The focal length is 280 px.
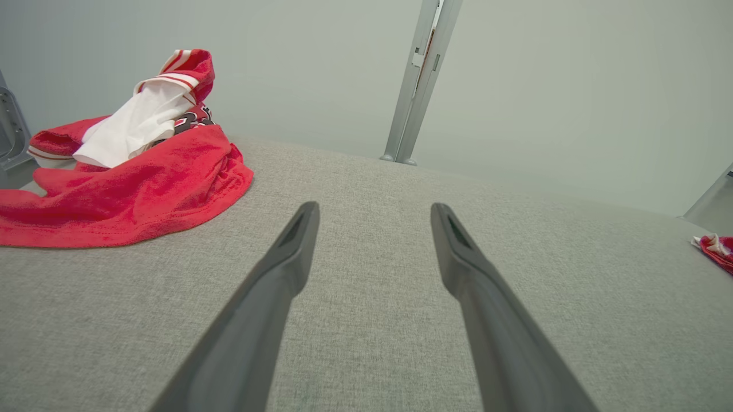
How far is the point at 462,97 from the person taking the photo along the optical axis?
26.28 inches

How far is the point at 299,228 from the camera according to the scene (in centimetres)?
9.1

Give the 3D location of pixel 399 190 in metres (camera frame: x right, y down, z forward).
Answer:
(0.041, -0.007, 0.347)

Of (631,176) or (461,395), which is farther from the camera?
(631,176)

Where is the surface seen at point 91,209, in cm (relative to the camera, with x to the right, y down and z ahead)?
(-21.7, 1.0, 21.1)

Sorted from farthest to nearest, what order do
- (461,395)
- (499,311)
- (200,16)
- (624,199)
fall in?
(624,199) → (200,16) → (461,395) → (499,311)

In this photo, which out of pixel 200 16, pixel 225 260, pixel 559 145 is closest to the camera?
pixel 225 260

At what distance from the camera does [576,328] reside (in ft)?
0.732

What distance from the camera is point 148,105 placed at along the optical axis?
29.5cm

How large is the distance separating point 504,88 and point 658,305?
53.8 centimetres

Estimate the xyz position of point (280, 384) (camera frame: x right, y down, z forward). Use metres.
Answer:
(-0.049, 0.107, 0.156)

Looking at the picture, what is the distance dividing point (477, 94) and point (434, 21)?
192mm

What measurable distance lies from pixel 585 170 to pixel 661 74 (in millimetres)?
277

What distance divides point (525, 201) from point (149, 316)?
17.26 inches

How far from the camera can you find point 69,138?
0.930 ft

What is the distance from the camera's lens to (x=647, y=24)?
57.7cm

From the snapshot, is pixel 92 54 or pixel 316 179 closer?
pixel 316 179

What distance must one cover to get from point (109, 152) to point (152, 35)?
1.665ft

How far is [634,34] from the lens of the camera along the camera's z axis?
0.589 meters

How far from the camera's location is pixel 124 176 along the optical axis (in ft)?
0.734

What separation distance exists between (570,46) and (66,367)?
0.886 m

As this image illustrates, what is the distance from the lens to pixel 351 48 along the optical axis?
2.007ft

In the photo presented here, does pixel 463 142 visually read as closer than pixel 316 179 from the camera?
No
